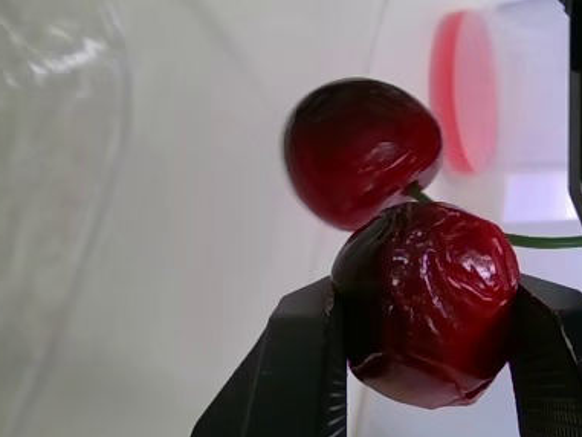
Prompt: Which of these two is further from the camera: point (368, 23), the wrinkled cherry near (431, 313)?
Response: Point (368, 23)

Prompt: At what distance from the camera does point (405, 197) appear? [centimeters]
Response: 11.2 cm

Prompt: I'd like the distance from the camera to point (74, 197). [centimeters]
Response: 22.4 cm

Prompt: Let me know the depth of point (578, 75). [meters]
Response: 0.124 m

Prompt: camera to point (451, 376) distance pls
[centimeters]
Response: 8.2 cm

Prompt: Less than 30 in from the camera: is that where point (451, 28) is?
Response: Yes

